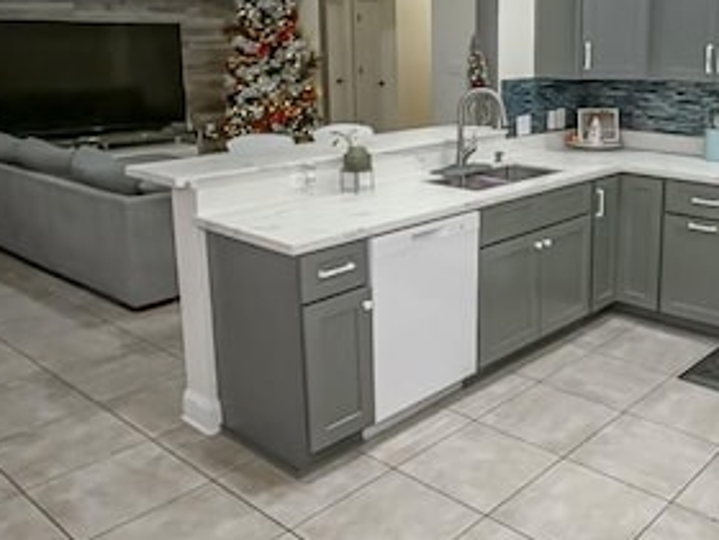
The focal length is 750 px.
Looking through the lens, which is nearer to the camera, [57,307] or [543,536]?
[543,536]

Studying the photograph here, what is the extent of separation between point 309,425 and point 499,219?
1.21 meters

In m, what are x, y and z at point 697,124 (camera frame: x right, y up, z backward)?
(2.06, 0.87, -4.23)

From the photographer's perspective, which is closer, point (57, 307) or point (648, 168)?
point (648, 168)

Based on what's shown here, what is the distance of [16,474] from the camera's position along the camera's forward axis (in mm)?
3237

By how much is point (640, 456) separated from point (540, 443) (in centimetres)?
40

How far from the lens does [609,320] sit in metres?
4.21

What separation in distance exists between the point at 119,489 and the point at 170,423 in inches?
17.8

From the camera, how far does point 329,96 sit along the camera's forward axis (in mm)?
8338

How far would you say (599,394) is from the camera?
3.39 m

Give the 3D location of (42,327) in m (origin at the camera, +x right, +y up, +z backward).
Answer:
(-1.61, -0.27, -4.62)

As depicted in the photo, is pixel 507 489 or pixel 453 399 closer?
pixel 507 489

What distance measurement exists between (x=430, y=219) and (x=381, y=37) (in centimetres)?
573

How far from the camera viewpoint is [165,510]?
2.91 meters

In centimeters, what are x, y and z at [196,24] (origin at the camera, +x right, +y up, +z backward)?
(-159, 252, -802)

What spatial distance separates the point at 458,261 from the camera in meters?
3.26

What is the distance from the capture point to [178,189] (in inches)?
125

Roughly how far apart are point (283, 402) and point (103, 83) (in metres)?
5.50

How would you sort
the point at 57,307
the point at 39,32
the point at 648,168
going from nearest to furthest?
the point at 648,168
the point at 57,307
the point at 39,32

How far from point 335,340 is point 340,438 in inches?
15.3

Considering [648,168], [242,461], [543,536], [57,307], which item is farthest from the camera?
[57,307]

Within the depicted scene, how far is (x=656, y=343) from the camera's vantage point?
387 cm

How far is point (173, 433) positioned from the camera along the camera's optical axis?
11.2 feet
